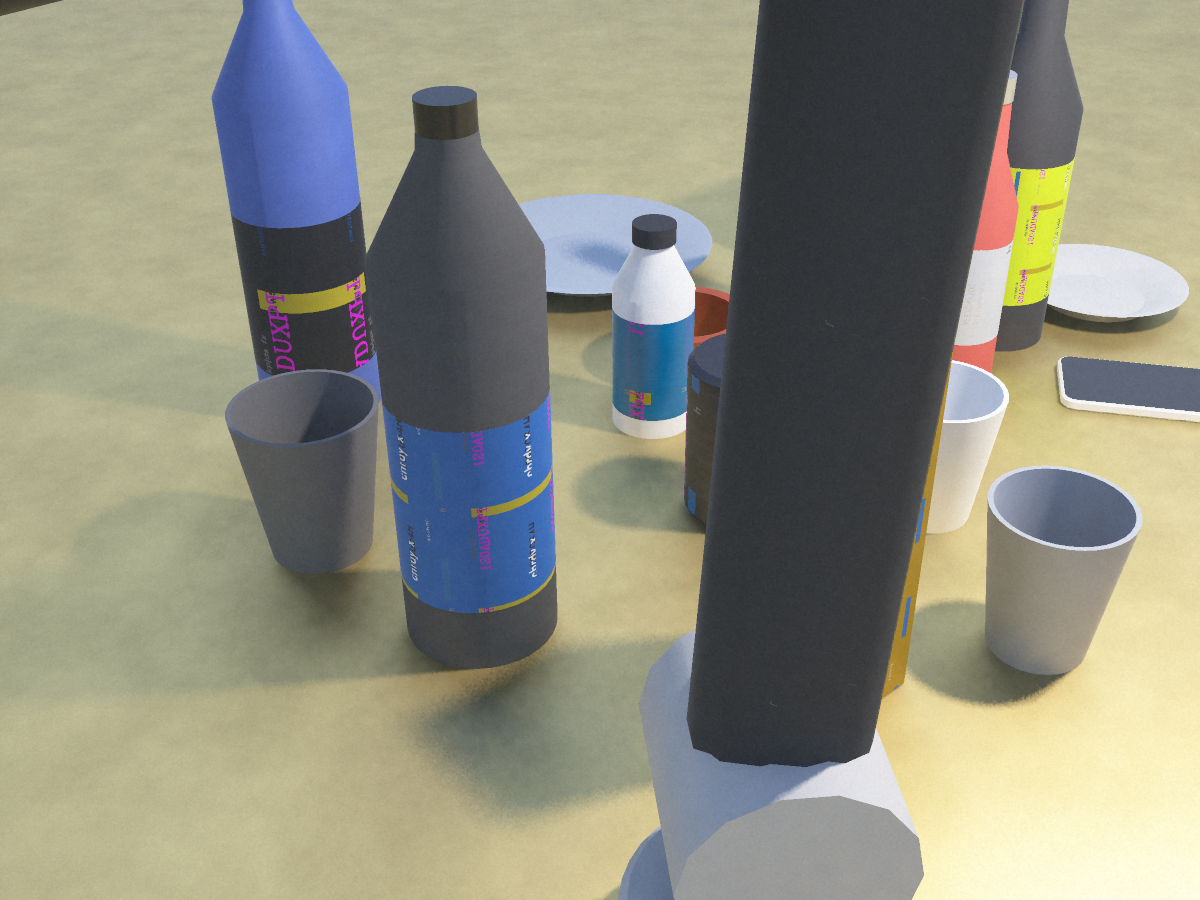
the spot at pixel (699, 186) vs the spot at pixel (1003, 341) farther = the spot at pixel (699, 186)
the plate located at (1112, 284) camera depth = 1148mm
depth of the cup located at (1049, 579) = 698mm
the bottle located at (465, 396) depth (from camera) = 657mm
